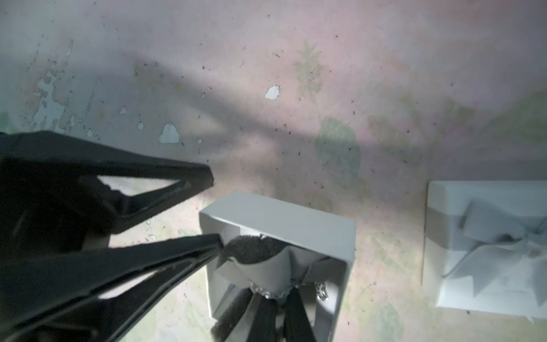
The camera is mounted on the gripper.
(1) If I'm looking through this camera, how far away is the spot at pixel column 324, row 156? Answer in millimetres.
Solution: Around 148 mm.
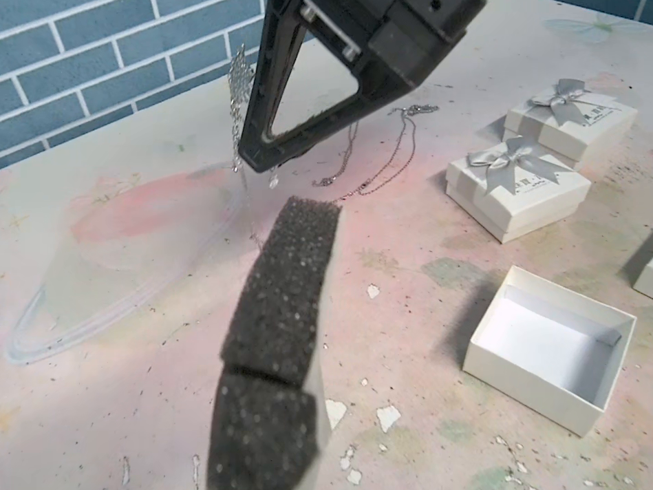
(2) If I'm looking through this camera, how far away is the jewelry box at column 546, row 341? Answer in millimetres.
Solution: Around 333 mm.
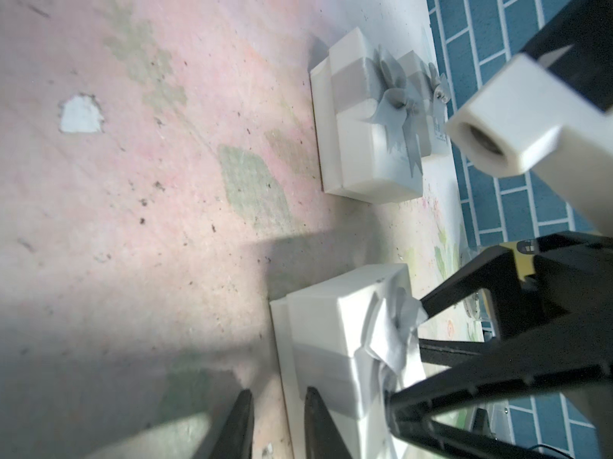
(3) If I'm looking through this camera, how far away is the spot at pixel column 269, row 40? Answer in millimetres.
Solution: Around 133 mm.
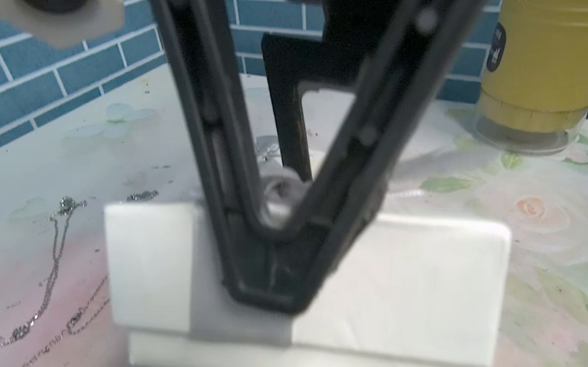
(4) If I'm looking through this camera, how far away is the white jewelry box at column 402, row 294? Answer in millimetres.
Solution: Around 64 mm.
